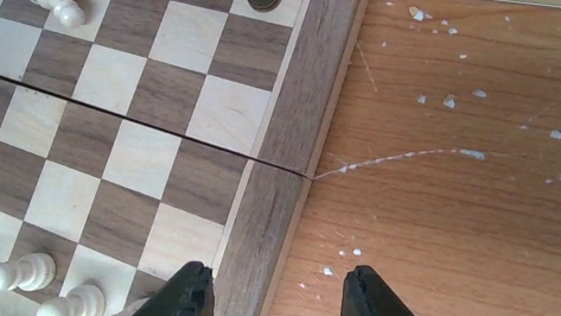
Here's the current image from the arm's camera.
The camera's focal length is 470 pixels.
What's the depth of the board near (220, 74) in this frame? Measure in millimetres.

203 mm.

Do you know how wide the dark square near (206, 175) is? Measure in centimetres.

2.9 cm.

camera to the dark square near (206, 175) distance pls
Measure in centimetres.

19.5 cm.

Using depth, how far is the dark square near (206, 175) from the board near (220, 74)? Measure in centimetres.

4.4 cm.

